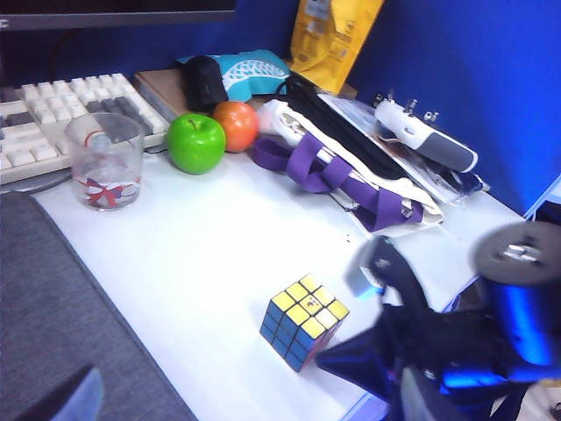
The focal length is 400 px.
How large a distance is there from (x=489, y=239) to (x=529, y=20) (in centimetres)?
52.7

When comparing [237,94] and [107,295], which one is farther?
[237,94]

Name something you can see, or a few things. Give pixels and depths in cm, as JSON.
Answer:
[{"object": "orange fruit", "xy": [235, 125], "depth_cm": 58.1}, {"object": "green apple", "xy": [195, 143], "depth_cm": 52.2}, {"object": "cube", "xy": [302, 320], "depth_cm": 36.0}]

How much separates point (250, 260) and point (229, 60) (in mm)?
395

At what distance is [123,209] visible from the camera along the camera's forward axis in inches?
19.02

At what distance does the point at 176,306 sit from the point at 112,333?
0.071 metres

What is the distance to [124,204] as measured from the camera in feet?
1.582

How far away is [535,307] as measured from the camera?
230 mm

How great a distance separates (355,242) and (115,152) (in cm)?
32.4

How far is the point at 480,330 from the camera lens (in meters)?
0.288

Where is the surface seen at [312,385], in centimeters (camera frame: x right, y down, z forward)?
(2.4, 16.8, 38.6)

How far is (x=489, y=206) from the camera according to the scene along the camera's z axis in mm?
722

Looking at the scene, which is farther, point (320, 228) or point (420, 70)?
point (420, 70)

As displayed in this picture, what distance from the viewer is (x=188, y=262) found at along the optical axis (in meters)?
0.451

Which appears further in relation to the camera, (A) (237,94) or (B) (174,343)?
(A) (237,94)

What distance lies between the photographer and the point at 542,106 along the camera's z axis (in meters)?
0.645

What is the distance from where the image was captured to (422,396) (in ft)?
0.270

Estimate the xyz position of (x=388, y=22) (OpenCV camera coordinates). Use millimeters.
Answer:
(194, -364, 770)
